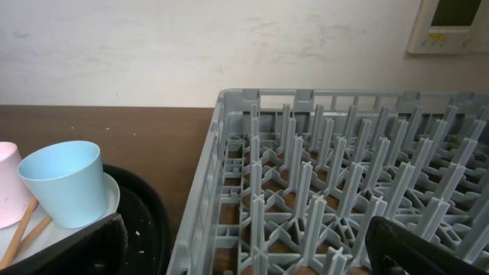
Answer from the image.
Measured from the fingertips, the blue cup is 0.24 m away.
